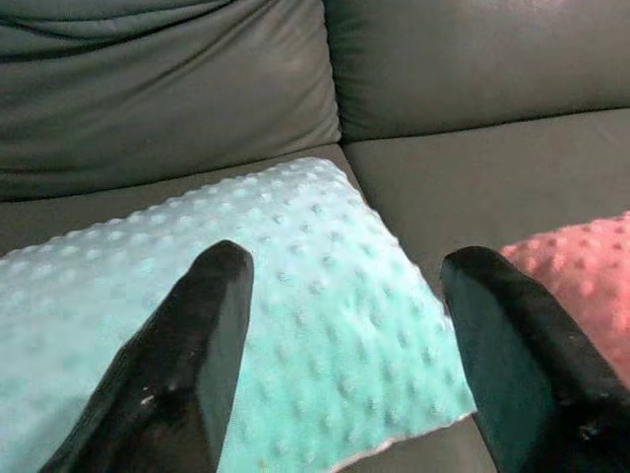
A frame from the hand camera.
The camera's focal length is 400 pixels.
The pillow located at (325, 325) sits twenty centimetres from the camera.
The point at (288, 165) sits thirty-one centimetres from the camera.
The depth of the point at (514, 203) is forty-three centimetres.
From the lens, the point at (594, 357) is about six centimetres away.
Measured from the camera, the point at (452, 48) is forty-seven centimetres away.
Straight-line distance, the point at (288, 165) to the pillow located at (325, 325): fifteen centimetres.
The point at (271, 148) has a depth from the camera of forty-seven centimetres.
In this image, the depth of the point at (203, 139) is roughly forty-four centimetres.
